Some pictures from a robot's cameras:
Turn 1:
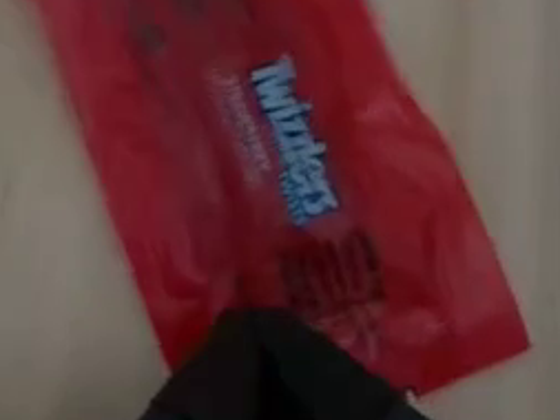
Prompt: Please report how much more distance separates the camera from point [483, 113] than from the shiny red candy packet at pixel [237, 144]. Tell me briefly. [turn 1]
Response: Around 0.022m, I think.

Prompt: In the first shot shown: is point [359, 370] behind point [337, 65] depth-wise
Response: nope

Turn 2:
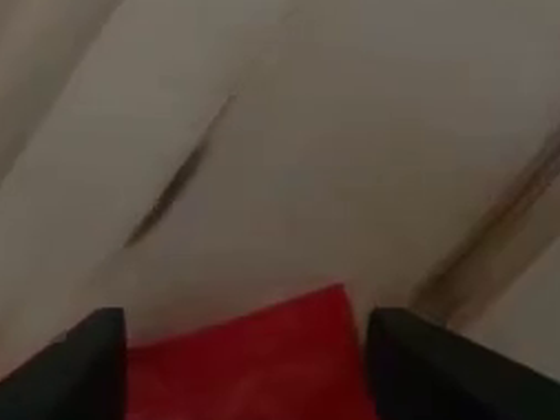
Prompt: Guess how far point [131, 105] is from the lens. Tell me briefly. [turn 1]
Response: Somewhere near 0.112m.

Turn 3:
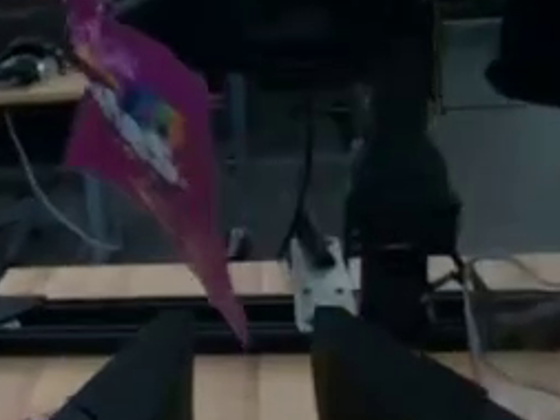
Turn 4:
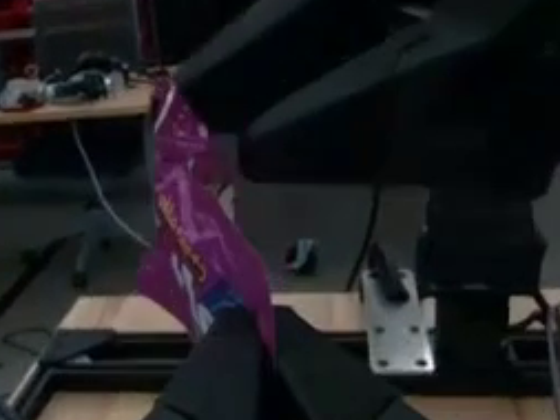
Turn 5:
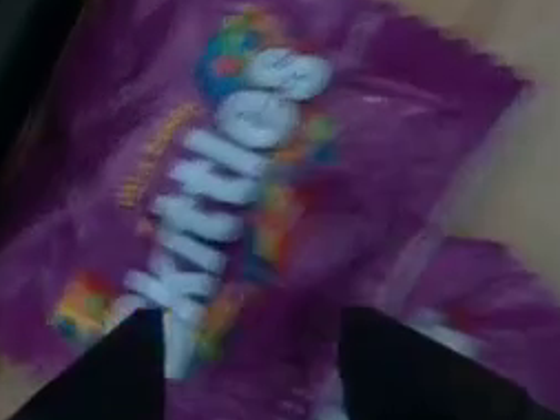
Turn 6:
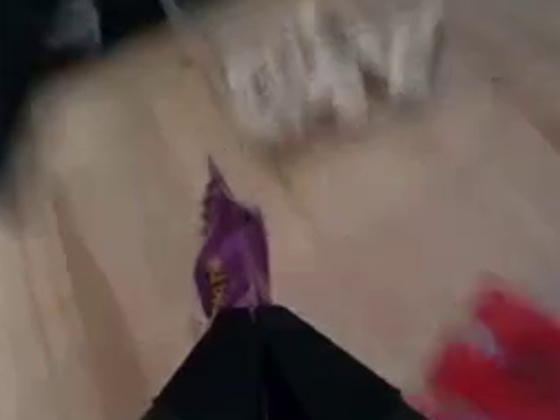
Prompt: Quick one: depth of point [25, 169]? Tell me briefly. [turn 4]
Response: Roughly 2.791m.

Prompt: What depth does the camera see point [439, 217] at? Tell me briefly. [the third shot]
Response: 0.564m from the camera.

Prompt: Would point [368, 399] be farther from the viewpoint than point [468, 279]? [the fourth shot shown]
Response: nope

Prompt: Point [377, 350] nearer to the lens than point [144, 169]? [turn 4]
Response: yep

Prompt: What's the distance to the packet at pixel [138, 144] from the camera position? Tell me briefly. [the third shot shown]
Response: Roughly 0.145m.

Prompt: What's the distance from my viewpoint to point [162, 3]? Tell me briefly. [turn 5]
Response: Approximately 0.122m.

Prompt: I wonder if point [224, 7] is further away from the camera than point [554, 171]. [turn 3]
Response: nope

